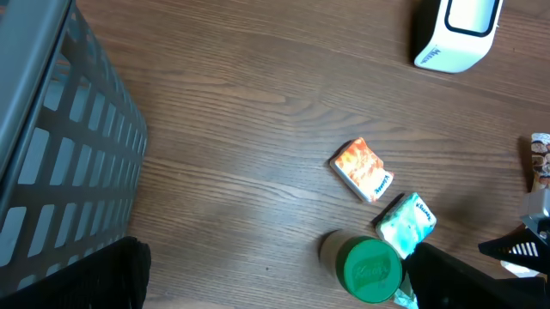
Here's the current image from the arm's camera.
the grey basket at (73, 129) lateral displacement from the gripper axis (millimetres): left: 113
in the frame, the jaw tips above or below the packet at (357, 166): below
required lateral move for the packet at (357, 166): right
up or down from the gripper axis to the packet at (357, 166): down
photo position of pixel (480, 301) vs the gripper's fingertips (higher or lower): lower
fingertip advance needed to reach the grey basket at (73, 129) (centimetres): 7.5
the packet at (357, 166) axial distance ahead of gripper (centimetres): 25.2
